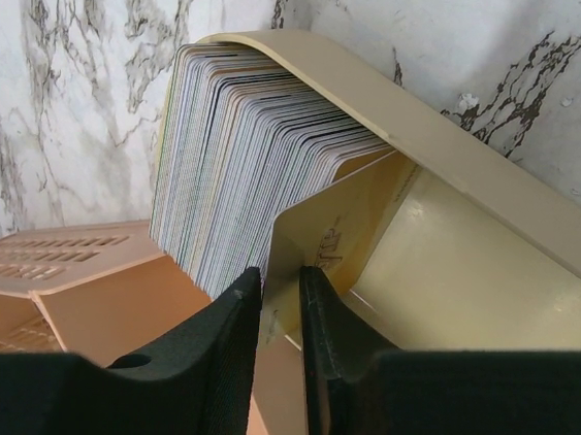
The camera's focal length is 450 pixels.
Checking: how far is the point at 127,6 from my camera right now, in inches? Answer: 8.9in
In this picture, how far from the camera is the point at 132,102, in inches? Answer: 10.0in
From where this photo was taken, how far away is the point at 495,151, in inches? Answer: 5.6in
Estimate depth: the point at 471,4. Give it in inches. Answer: 5.4in
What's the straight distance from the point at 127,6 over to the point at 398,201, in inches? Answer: 6.6in
